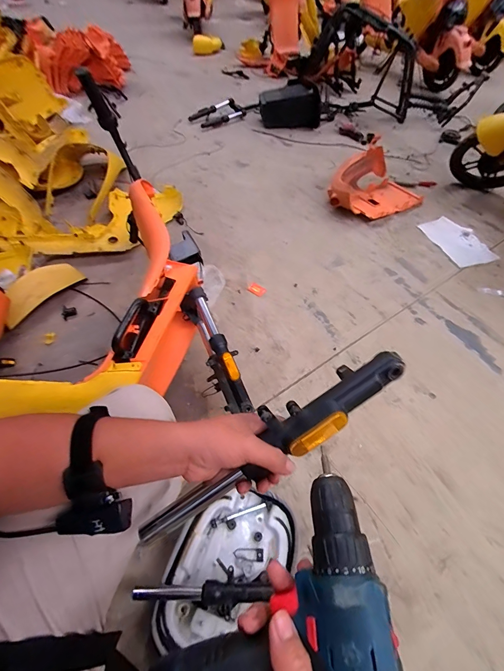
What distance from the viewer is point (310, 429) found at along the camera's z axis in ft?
1.109

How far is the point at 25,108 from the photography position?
2.066 meters

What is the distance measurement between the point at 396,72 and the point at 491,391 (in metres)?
2.288

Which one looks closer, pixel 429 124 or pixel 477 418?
pixel 477 418

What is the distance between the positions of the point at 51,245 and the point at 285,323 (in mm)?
951

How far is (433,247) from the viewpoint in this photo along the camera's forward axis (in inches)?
54.12

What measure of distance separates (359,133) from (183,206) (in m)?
1.333

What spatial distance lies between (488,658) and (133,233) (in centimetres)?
155.9

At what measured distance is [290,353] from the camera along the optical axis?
41.00 inches

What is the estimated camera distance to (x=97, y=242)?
129.3cm

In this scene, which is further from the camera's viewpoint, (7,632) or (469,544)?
(469,544)

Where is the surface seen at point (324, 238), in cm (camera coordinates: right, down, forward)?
(31.7, -42.5, 136.8)

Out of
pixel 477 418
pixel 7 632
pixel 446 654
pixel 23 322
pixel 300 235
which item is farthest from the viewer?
pixel 300 235

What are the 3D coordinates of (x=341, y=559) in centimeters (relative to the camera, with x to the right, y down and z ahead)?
(6.8, 17.0, 23.7)

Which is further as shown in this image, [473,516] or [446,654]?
[473,516]

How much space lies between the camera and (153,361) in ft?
2.657

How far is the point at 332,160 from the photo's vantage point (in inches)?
69.16

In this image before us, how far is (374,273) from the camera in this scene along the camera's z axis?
4.166 ft

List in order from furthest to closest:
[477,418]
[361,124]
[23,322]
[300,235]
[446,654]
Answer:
[361,124] → [300,235] → [23,322] → [477,418] → [446,654]

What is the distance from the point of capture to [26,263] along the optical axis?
1.177 meters

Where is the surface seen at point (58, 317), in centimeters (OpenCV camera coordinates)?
(-67.9, -6.4, 109.9)

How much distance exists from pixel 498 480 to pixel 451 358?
0.379 m

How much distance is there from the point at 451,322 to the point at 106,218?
153.1 centimetres
